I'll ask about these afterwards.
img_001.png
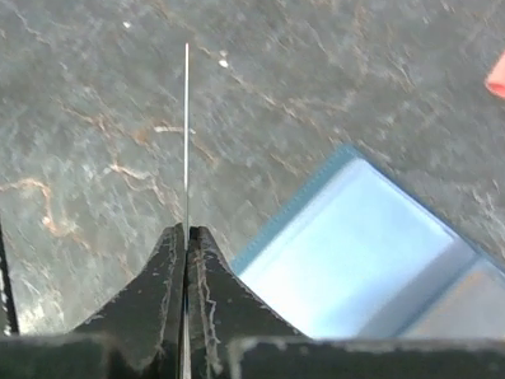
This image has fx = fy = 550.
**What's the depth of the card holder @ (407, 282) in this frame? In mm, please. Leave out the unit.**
238

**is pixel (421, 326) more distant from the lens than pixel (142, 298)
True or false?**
true

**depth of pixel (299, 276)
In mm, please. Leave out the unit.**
259

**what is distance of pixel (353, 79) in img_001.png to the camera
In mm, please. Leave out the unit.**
303

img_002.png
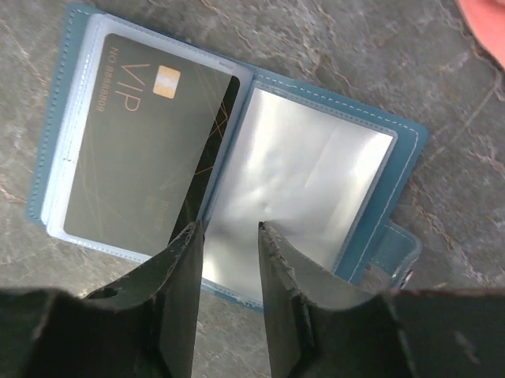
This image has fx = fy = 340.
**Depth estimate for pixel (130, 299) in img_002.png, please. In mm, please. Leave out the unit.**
66

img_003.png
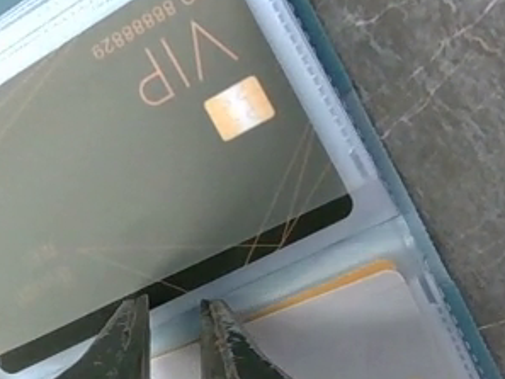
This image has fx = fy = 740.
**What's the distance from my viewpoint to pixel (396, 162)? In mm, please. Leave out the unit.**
149

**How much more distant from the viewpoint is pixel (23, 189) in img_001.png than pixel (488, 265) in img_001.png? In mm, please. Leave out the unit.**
166

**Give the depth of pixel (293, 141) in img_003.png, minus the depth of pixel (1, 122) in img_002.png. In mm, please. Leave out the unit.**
-21

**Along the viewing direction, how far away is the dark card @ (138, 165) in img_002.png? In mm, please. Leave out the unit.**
141

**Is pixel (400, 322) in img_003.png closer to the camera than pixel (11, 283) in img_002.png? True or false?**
true

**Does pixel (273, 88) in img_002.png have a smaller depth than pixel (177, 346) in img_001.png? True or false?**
false

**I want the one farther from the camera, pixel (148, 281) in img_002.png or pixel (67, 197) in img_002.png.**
pixel (67, 197) in img_002.png

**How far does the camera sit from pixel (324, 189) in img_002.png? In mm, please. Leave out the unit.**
150

